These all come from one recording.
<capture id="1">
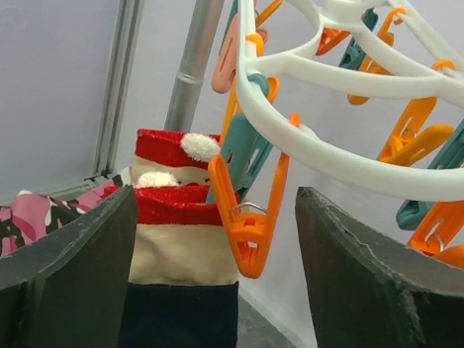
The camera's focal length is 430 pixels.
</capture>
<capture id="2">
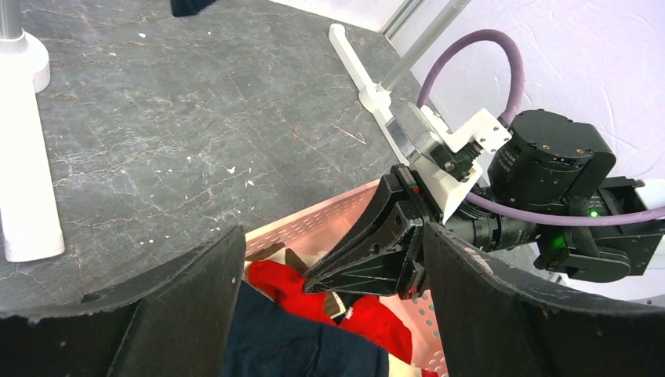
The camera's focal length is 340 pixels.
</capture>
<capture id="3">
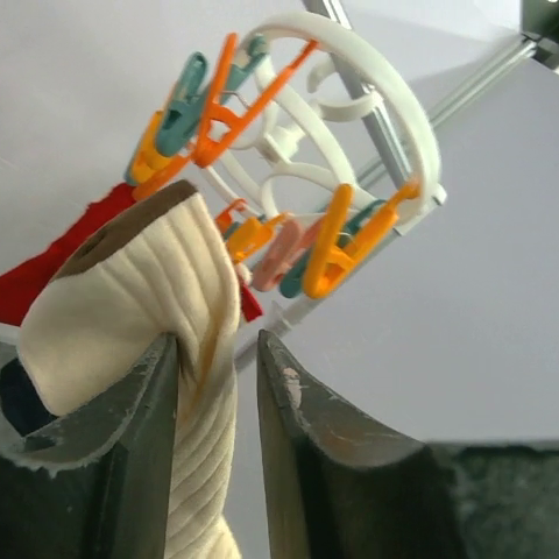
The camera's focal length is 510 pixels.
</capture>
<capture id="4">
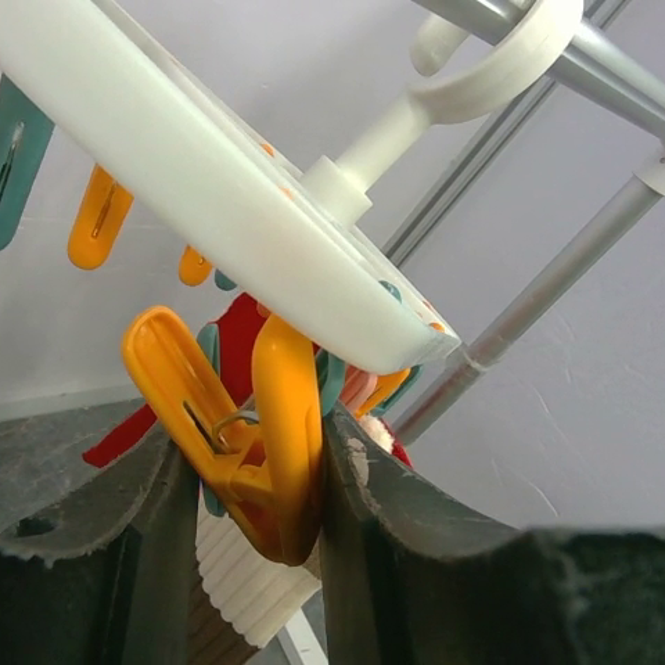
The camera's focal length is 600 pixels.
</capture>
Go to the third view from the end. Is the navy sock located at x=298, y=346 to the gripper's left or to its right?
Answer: Left.
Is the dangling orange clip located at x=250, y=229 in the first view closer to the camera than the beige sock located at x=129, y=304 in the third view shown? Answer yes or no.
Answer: No.
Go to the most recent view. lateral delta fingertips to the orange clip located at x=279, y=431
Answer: 0.4 cm right.
